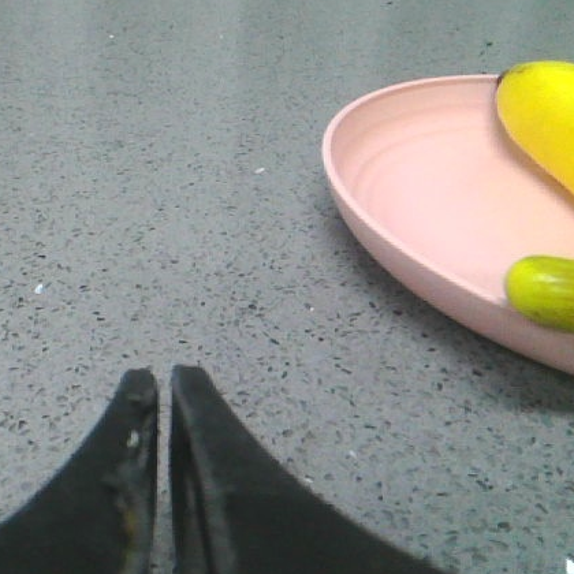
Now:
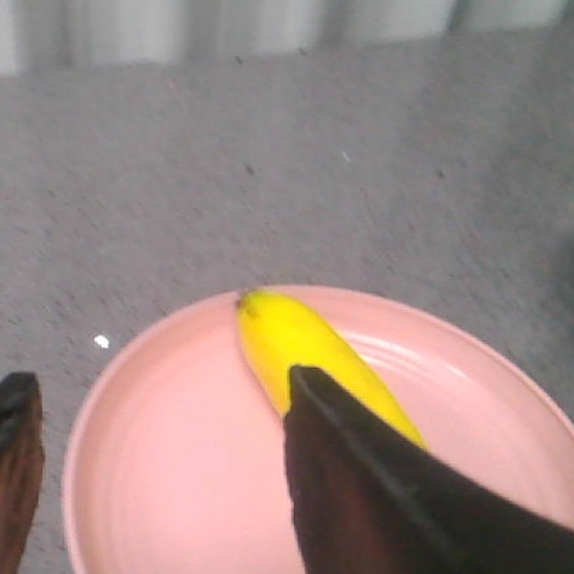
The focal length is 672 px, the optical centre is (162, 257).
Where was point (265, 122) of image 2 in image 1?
[503, 20]
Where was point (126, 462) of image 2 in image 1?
[364, 175]
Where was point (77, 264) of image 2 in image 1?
[305, 77]
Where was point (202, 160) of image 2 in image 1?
[435, 34]
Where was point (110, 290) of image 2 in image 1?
[339, 94]
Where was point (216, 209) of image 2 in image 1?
[451, 62]
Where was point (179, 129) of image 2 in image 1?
[409, 15]
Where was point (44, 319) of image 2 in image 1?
[273, 101]
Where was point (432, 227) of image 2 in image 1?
out of view
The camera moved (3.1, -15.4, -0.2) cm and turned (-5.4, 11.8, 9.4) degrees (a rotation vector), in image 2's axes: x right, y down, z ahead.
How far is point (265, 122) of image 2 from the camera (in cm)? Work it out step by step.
Match in image 1: (503, 20)
Lens distortion: small
Without the rotation = (503, 20) rotated by (5.4, -11.8, -9.4) degrees = (308, -74)
Parallax in y = -74 - 122 = -196 px
Pixels from centre = -74 - 257 = -331 px
Depth = (focal length * move down - pixels from centre * move ahead) / parallax = (672 * (-15.4) - (-331) * (-0.2)) / (-196) = (-10348.8 - 66.2) / (-196) = -10415 / (-196) = 53.1 cm
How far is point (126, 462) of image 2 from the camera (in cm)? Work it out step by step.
Match in image 1: (364, 175)
Lens distortion: small
Without the rotation = (364, 175) rotated by (5.4, -11.8, -9.4) degrees = (202, 94)
Parallax in y = 94 - 462 = -368 px
Pixels from centre = 94 - 257 = -163 px
Depth = (focal length * move down - pixels from centre * move ahead) / parallax = (672 * (-15.4) - (-163) * (-0.2)) / (-368) = (-10348.8 - 32.6) / (-368) = -10381.4 / (-368) = 28.2 cm
